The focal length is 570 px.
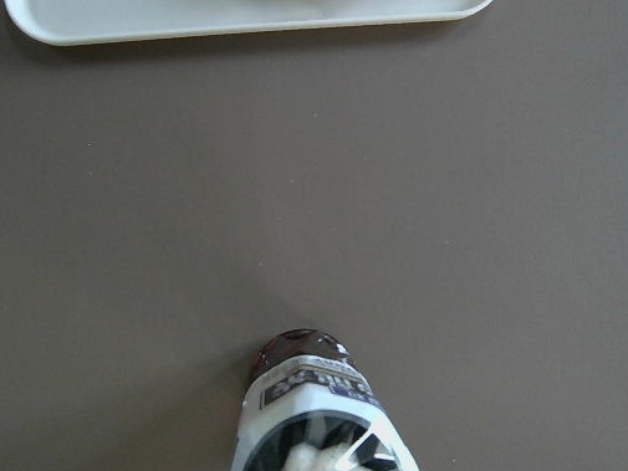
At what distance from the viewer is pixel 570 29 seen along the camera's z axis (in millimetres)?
372

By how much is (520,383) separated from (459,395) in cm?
3.8

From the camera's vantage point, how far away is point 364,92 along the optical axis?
1.191 feet

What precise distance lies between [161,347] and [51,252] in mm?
89

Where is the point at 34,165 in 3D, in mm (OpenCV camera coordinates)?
(-174, -43, 350)

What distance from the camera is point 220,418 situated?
0.348 m

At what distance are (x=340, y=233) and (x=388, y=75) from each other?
4.11 inches

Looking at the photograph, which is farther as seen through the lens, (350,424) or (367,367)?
(367,367)

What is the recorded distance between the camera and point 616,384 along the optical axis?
0.361 metres

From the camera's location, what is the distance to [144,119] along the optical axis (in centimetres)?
35.5

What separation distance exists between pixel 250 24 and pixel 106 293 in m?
0.191

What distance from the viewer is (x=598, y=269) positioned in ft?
1.196

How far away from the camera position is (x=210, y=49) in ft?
1.180

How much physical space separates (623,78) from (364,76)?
0.537 ft

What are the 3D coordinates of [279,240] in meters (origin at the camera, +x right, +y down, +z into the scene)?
(-0.022, 0.003, 0.356)

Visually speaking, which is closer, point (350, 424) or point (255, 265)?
point (350, 424)

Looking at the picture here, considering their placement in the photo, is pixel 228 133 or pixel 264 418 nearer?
pixel 264 418

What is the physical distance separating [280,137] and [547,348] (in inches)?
8.29

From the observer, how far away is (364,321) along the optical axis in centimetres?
35.6

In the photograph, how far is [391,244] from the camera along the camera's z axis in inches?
14.13

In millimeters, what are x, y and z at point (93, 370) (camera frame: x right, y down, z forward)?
(-135, 83, 346)
